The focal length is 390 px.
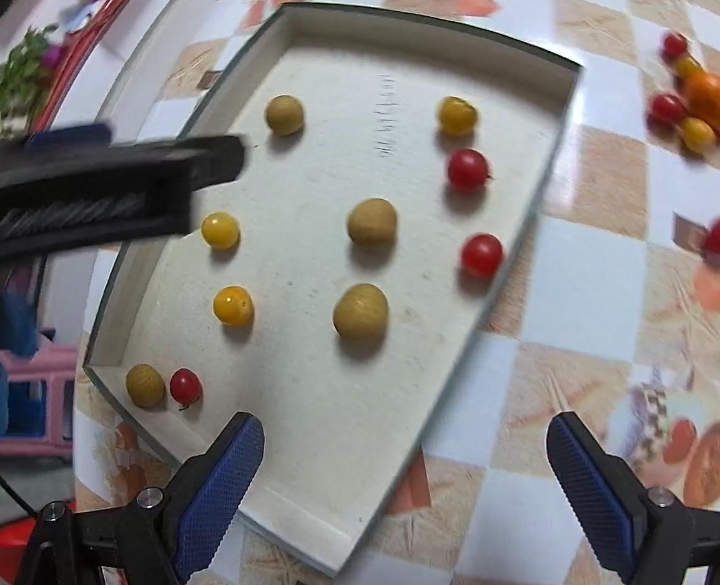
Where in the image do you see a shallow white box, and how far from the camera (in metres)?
(538, 180), 0.184 metres

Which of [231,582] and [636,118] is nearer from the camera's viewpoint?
[636,118]

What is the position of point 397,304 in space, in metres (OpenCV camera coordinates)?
(0.019, 0.006, 0.193)

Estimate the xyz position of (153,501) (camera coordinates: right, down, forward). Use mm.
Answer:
(-49, 47, 70)

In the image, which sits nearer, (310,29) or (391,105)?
(391,105)

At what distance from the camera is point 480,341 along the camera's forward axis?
0.181 meters

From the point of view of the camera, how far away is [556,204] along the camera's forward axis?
0.593 ft

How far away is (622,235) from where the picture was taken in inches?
6.61

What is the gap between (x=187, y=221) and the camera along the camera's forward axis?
90mm

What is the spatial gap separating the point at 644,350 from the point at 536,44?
205mm

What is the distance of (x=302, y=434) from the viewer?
0.197 metres

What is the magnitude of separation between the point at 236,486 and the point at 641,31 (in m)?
0.357

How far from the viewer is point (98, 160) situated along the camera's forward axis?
3.03 inches

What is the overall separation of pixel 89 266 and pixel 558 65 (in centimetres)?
136.8

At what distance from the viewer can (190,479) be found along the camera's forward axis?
7.8 cm

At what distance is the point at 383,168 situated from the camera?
20.6 cm

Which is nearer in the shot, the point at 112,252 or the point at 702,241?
the point at 702,241

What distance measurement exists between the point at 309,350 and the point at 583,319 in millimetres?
143
